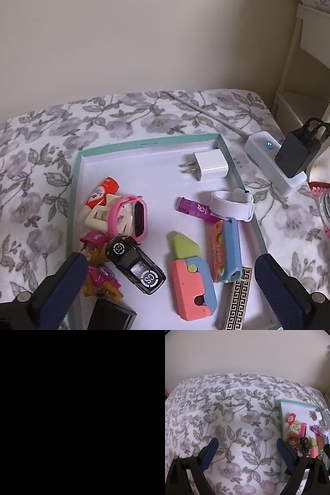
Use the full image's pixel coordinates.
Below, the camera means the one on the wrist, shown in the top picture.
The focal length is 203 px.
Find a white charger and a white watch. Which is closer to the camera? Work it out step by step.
White charger: pixel (211, 164), depth ≈ 27.7 cm
White watch: pixel (233, 205), depth ≈ 22.3 cm
Comparison: 22.3 < 27.7
Answer: white watch
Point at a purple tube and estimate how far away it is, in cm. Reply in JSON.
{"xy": [194, 208], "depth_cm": 25.9}
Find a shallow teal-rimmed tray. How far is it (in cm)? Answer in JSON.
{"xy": [146, 143], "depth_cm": 30.9}
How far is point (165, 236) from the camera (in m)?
0.251
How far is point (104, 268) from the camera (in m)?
0.202
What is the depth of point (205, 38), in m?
0.356
